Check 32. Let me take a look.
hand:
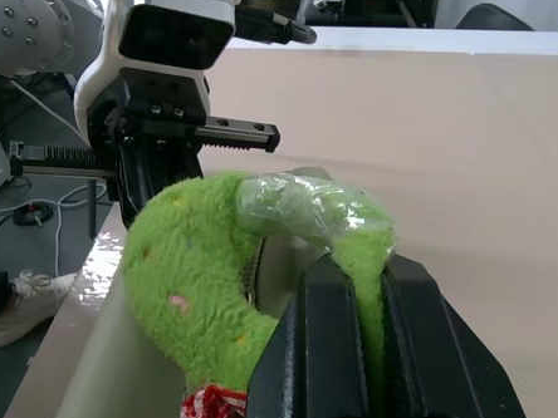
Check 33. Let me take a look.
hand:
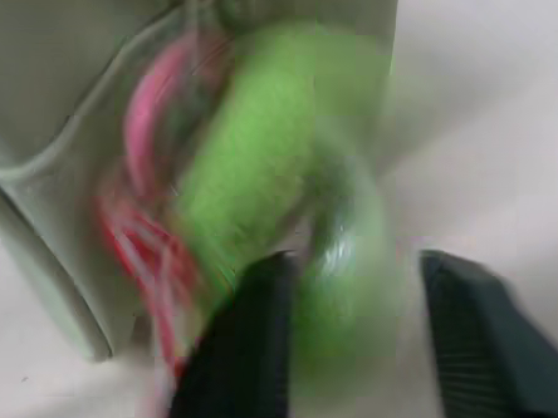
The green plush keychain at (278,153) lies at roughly 9.5 cm from the camera.
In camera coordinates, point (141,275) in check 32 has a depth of 11.5 cm.
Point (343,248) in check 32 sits 8.8 cm from the camera.
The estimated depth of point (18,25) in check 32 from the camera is 27.5 cm.
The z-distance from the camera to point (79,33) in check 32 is 28.6 cm.
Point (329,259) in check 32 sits 8.7 cm from the camera.
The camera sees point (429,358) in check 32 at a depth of 6.3 cm.
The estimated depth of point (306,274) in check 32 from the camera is 7.8 cm.
